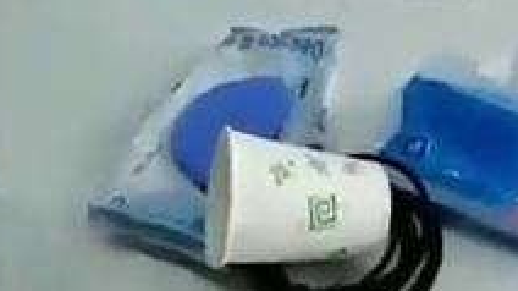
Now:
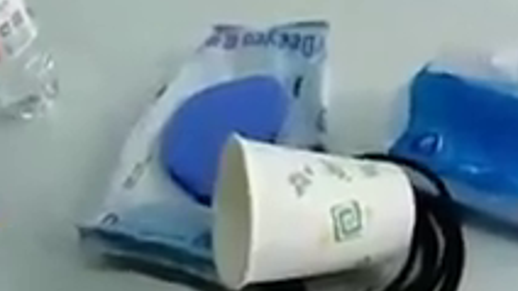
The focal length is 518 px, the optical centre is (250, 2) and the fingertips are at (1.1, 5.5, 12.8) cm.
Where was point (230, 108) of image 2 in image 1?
[238, 105]
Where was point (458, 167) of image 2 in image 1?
[441, 171]
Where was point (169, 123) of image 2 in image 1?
[180, 116]
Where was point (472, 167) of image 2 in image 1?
[455, 172]
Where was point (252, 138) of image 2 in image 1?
[249, 132]
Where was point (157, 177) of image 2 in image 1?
[166, 165]
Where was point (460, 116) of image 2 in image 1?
[448, 122]
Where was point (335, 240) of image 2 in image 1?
[310, 229]
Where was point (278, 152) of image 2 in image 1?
[268, 146]
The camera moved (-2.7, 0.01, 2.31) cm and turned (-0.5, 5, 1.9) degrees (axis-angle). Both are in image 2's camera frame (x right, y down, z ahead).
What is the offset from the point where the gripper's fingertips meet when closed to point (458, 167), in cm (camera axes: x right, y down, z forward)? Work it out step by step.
Match in image 1: (441, 171)
Lens distortion: large, but it mostly cancels out here
Without the rotation = (441, 171) rotated by (0.5, -5, -1.9) degrees = (396, 156)
Parallax in x = 396 - 458 = -62 px
Pixels from centre = 396 - 250 = 146 px
Depth = (focal length · move right - pixels from centre · move ahead) / parallax = (518 · (-2.7) - 146 · 2.31) / (-62) = (-1398.6 - 337.26) / (-62) = -1735.86 / (-62) = 28.0 cm
Right of the camera ≈ 12.4 cm
Down from the camera ≈ 9.9 cm
From the fingertips = (right, down, depth) - fingertips = (12.4, 9.9, 28.0) - (1.1, 5.5, 12.8) = (11.3, 4.4, 15.2) cm
Between the fingers? no
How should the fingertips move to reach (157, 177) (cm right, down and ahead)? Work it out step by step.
Match in image 1: (166, 165)
Lens distortion: small
Without the rotation = (166, 165) rotated by (0.5, -5, -1.9) degrees = (125, 166)
Parallax in x = 125 - 157 = -32 px
Pixels from centre = 125 - 250 = -125 px
Depth = (focal length · move right - pixels from centre · move ahead) / parallax = (518 · (-2.7) - (-125) · 2.31) / (-32) = (-1398.6 - (-288.75)) / (-32) = -1109.85 / (-32) = 34.7 cm
Right of the camera ≈ -6.6 cm
Down from the camera ≈ 12.4 cm
From the fingertips = (right, down, depth) - fingertips = (-6.6, 12.4, 34.7) - (1.1, 5.5, 12.8) = (-7.7, 6.9, 21.9) cm
Between the fingers? no
